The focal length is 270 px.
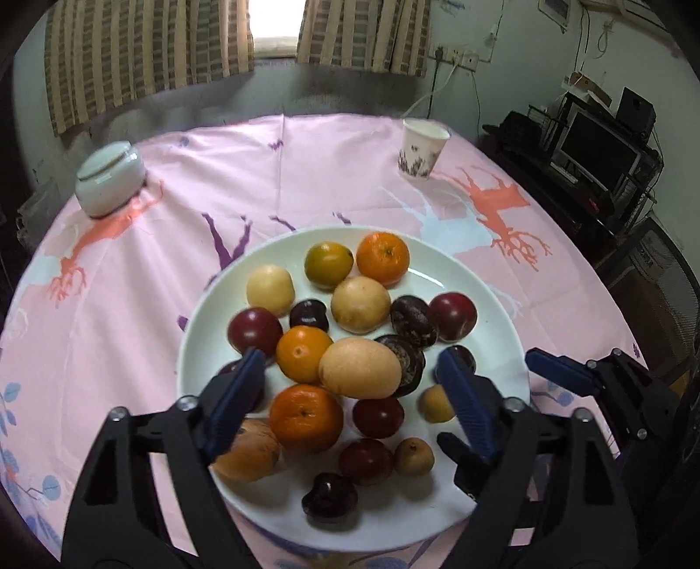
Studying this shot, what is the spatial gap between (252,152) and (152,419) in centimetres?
43.7

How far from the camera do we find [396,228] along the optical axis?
30.6 cm

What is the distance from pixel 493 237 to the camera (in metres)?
0.308

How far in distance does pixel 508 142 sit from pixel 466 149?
698 millimetres

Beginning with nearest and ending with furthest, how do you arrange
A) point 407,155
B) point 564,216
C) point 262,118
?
point 407,155 → point 262,118 → point 564,216

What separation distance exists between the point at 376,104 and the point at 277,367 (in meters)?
1.081

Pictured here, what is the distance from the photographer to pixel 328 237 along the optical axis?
243 mm

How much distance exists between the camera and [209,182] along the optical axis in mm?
340

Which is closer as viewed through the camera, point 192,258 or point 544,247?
point 192,258

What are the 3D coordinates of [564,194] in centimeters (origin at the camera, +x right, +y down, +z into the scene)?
(79.6, -31.0, 72.4)

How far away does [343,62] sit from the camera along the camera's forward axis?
26.68 inches

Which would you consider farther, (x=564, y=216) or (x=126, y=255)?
(x=564, y=216)

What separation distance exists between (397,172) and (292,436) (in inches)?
15.04

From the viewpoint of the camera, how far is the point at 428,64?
808 millimetres

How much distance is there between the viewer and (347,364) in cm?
13.0

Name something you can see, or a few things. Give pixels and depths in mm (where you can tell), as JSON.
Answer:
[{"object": "monitor", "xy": [600, 149]}, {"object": "green-yellow citrus", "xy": [328, 265], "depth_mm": 210}, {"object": "pale lidded jar", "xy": [110, 180]}, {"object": "white plate", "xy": [495, 333], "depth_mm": 203}, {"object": "patterned paper cup", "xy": [422, 149], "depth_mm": 342}]

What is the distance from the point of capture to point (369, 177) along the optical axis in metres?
0.376

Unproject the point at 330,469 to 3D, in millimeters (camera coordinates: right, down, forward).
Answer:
(-13, 124, 142)
